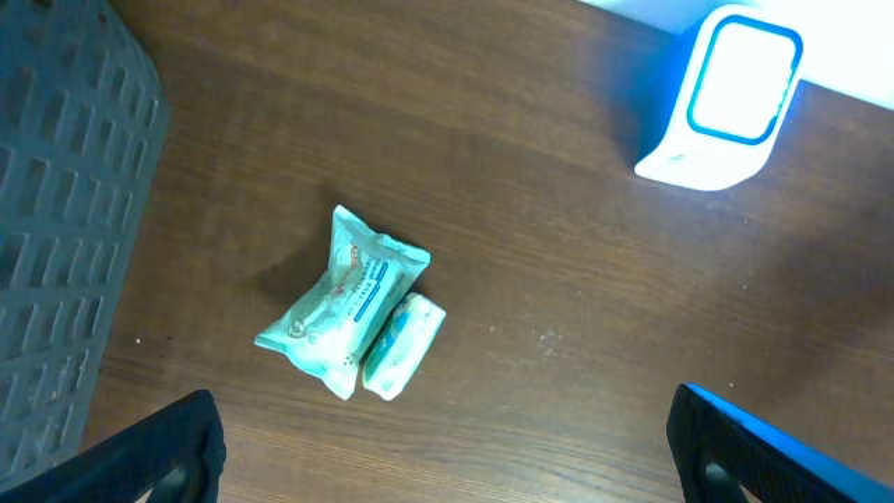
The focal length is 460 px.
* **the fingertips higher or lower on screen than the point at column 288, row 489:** higher
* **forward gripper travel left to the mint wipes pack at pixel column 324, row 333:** 19 centimetres
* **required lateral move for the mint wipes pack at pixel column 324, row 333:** left
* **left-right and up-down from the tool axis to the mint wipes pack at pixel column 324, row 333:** 9 centimetres left, 12 centimetres down
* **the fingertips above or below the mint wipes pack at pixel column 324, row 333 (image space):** below
